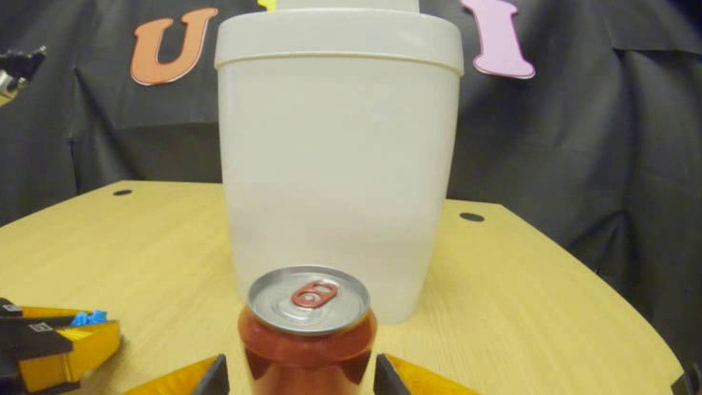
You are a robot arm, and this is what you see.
How far does the camera sit from the pop can at (307, 353)? (in inches)
4.1
How far are the pop can at (307, 353) and pixel (342, 82) from each other? (in inches)
7.6
Which object lies further away from the lens, pixel (558, 327) or pixel (296, 52)?
pixel (558, 327)
I need to know which is nearer the camera, pixel (81, 70) or pixel (231, 211).
pixel (231, 211)
Measure the straight-line distance from pixel (399, 58) to pixel (81, 70). (in inches)
48.4
From the camera's point of view, is pixel (294, 302) or pixel (342, 82) farther away?
pixel (342, 82)
